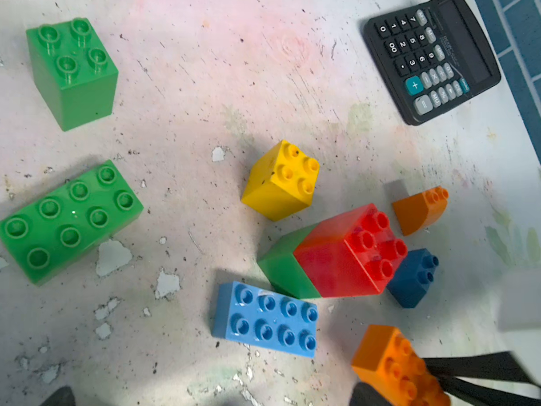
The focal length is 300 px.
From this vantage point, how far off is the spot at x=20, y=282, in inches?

5.0 inches

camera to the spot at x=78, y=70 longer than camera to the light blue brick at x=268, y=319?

no

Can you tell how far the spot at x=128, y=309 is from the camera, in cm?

15.2 centimeters

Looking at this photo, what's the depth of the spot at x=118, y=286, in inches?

6.0 inches

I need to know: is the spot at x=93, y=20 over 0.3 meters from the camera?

no

